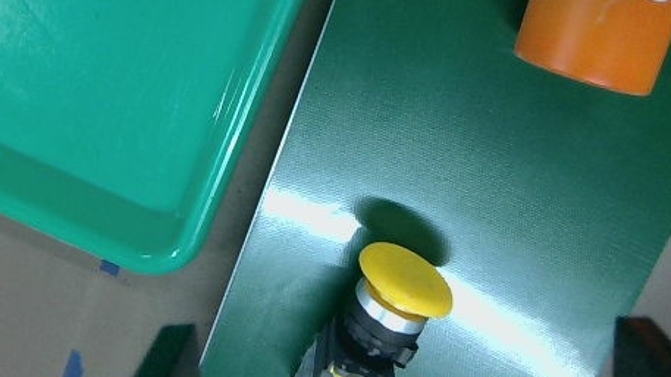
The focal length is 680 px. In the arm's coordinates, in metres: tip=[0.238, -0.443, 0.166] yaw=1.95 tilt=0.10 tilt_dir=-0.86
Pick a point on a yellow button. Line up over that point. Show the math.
Yellow button: pixel (404, 280)
Going straight down, the gripper lands at: (408, 200)
Error right in the image ~ -0.001 m
Error up in the image ~ -0.025 m
Image right, in the arm's axes = (cos(yaw), sin(yaw)) = (cos(1.95), sin(1.95)) = (-0.370, 0.929)
Image up, in the arm's axes = (-sin(yaw), cos(yaw)) = (-0.929, -0.370)
Move = error right * image right + error up * image up = -0.001 * (-0.370, 0.929) + (-0.025) * (-0.929, -0.370) = (0.024, 0.008) m
New position = tip + move = (0.238, -0.443) + (0.024, 0.008) = (0.262, -0.435) m
Length of the move = sqrt(0.024**2 + 0.008**2) = 0.025 m
Lined up to begin with (within 0.02 m)? 0.025 >= 0.02, so no
